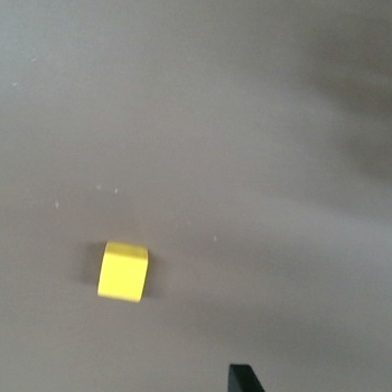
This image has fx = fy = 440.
Question: What's the depth to the yellow block at x=123, y=272?
[A] 100.2 cm
[B] 48.1 cm
Answer: B

Question: The gripper needs to line up with the yellow block at x=123, y=272; what side-to-side move does that take?
Answer: Right by 0.3 cm.

